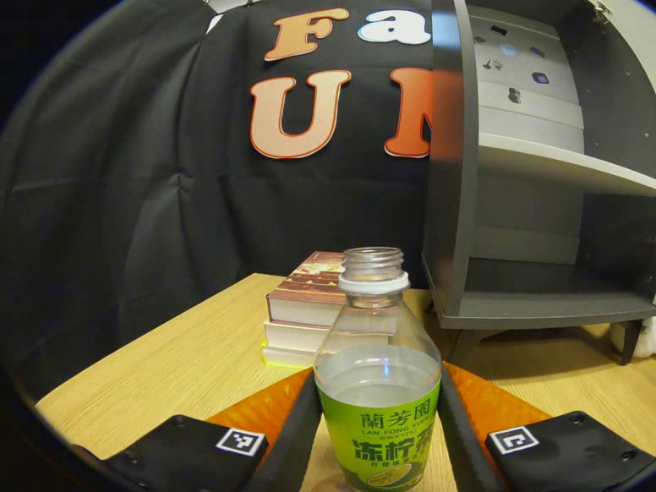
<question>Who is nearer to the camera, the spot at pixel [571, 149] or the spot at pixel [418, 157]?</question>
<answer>spot at pixel [571, 149]</answer>
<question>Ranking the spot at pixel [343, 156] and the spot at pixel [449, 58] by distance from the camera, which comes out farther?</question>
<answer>spot at pixel [343, 156]</answer>
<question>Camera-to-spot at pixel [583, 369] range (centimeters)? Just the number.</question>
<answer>22.9</answer>
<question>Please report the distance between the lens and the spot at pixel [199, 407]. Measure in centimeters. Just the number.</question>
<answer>25.3</answer>
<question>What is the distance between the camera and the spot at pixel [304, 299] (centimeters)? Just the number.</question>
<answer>32.8</answer>
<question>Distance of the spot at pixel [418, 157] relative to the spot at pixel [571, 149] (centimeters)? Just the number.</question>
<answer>39.0</answer>
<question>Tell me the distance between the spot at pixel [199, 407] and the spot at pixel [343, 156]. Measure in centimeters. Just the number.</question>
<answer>69.2</answer>
